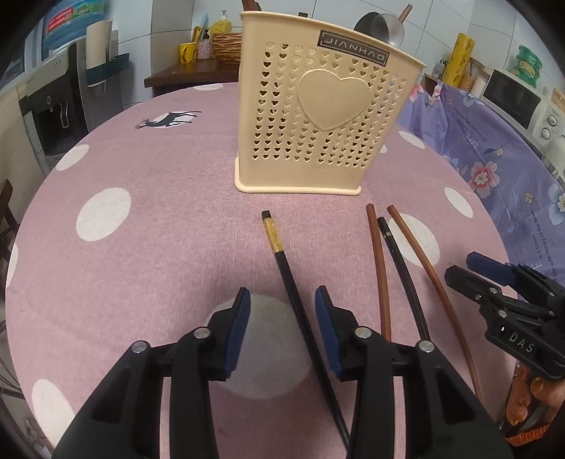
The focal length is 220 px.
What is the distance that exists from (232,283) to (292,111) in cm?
12.9

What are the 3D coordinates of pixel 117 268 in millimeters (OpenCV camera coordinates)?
(-128, 24, 131)

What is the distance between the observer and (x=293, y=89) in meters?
0.122

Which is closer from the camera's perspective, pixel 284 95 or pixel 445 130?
pixel 284 95

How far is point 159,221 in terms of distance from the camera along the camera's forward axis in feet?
0.533

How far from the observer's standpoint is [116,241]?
144 millimetres

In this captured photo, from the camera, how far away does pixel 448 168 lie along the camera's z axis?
13.77 inches

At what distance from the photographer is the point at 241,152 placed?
0.166 meters

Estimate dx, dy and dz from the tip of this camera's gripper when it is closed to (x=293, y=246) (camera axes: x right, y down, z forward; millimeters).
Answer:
(9, -28, 39)

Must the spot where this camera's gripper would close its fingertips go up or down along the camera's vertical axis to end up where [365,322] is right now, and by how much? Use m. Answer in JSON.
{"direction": "down", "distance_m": 0.026}

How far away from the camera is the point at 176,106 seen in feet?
1.028

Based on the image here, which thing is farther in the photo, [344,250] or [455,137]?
[455,137]

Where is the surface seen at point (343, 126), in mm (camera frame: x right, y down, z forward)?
(49, -89, 154)

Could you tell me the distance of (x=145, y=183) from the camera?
0.612 ft

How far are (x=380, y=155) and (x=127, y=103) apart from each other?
3.155ft

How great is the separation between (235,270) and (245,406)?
3.66 inches

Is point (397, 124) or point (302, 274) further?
point (397, 124)

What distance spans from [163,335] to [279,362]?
7.5 centimetres

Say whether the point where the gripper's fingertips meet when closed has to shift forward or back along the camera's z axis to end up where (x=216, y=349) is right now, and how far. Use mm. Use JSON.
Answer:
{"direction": "back", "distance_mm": 59}

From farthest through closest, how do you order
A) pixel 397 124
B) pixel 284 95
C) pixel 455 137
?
1. pixel 455 137
2. pixel 397 124
3. pixel 284 95

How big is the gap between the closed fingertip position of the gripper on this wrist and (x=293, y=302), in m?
0.014

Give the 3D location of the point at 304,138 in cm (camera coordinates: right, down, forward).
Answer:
(1.7, -7.9, 15.9)

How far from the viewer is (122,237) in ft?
0.482

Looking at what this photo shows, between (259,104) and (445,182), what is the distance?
35.7 cm

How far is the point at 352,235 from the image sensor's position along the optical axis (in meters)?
0.186

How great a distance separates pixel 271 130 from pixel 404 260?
162mm

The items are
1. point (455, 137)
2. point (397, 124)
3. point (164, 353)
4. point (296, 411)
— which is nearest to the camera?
point (164, 353)
